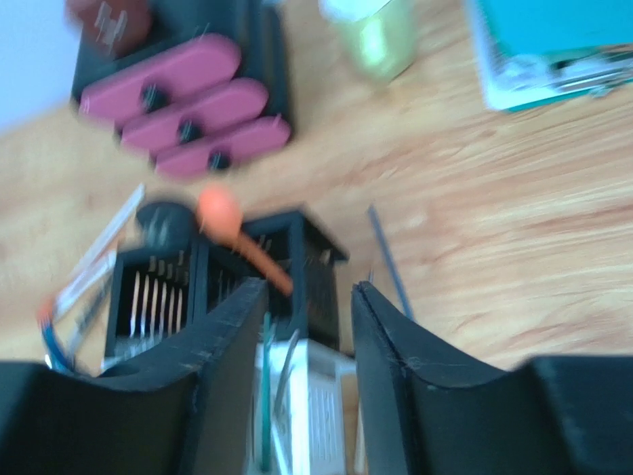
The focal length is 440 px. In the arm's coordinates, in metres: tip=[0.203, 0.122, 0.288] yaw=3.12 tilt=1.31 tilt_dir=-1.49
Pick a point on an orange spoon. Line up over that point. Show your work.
Orange spoon: pixel (220, 214)
Going straight down, the gripper lands at: (422, 377)
Gap right in the image ≈ -0.124 m
Gap up in the image ≈ 0.114 m
Image right, in the arm's axes = (cos(yaw), sin(yaw)) = (cos(3.12), sin(3.12)) = (-1.000, 0.022)
Image up, in the arm's axes = (-sin(yaw), cos(yaw)) = (-0.022, -1.000)
Move = gap right * image right + gap up * image up = -0.124 * (-1.000, 0.022) + 0.114 * (-0.022, -1.000) = (0.121, -0.117) m
New position = tip + move = (0.203, 0.122) + (0.121, -0.117) = (0.324, 0.005) m
Distance to move = sqrt(0.121^2 + (-0.117)^2) = 0.168 m
Lined up before moving (within 0.02 m)? 0.168 >= 0.02, so no
